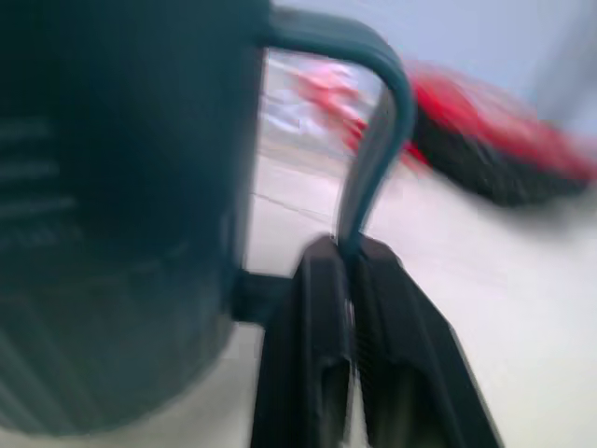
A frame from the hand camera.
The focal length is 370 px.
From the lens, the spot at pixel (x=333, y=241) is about 8.3 centimetres away.
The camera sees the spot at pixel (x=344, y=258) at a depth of 7.8 centimetres.
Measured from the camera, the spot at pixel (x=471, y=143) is 32.2 centimetres away.
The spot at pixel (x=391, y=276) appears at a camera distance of 7.0 centimetres.
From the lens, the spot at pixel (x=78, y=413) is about 8.1 centimetres away.
